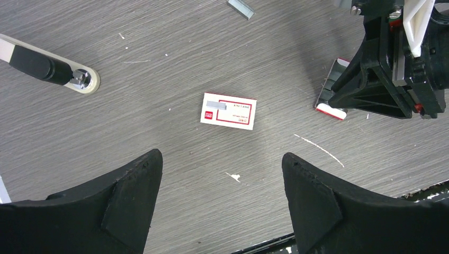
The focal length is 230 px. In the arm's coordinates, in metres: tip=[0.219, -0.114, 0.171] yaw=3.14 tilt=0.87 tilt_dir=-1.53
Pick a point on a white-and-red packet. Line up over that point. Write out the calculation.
White-and-red packet: pixel (228, 111)
Where the gripper would land: (227, 141)
Offset right in the picture: about 0.001 m
Offset up in the picture: about 0.040 m
Picture right, in the arm's axes = (cos(yaw), sin(yaw)) = (cos(3.14), sin(3.14)) = (-1.000, 0.002)
Picture up, in the arm's axes = (-sin(yaw), cos(yaw)) = (-0.002, -1.000)
Move = offset right * picture right + offset up * picture up = 0.001 * (-1.000, 0.002) + 0.040 * (-0.002, -1.000) = (-0.001, -0.040) m
New position = tip + move = (0.219, -0.114) + (-0.001, -0.040) = (0.218, -0.154) m
Length of the move = sqrt((-0.001)^2 + (-0.040)^2) = 0.040 m
Lined up before moving (within 0.02 m)? 0.040 >= 0.02, so no
